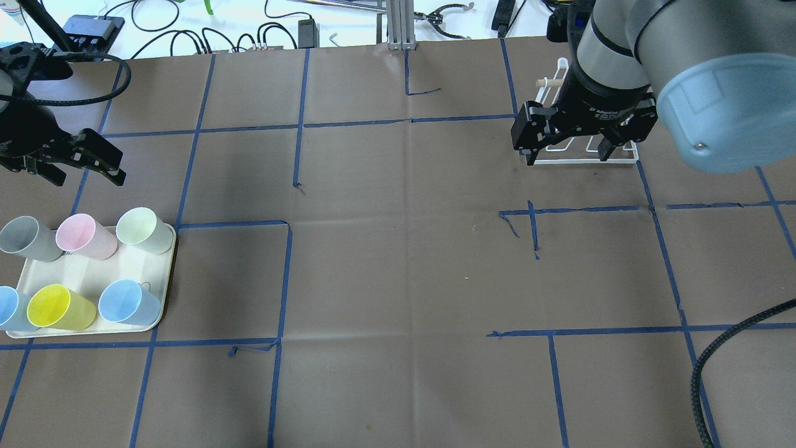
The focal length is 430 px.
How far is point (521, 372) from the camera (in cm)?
75.0
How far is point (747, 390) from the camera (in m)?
0.73
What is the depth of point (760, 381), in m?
0.73
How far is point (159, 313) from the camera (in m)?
0.82
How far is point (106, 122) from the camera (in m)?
1.04
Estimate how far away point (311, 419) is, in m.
0.74
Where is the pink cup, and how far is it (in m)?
(78, 233), 0.864 m
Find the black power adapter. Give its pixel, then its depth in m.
(308, 30), 1.216 m
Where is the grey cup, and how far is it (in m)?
(22, 234), 0.859 m
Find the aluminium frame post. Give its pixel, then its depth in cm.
(401, 36), 103.3 cm
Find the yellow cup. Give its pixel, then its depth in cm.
(55, 306), 80.7 cm
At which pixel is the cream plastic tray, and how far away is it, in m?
(125, 292), 0.802 m
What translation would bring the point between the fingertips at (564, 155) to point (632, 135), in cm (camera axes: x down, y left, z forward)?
-1.5, -5.8, -5.5
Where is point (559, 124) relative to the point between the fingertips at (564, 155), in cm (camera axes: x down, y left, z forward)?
-2.1, 3.7, -8.6
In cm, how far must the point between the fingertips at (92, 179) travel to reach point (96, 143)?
11.2
